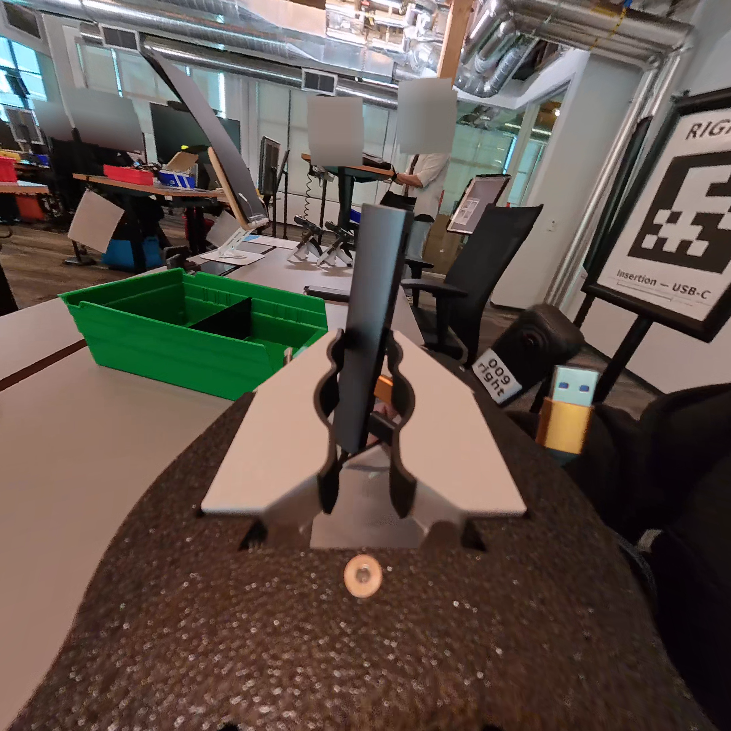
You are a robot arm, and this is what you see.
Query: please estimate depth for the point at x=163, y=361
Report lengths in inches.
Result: Around 15.9 in
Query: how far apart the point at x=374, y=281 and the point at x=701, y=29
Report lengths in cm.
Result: Around 441.8 cm
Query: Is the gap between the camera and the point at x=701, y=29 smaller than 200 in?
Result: Yes
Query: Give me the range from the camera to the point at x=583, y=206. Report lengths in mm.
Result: Around 3434 mm
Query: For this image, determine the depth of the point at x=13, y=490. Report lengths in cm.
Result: Around 26.5 cm
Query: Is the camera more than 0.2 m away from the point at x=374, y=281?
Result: No
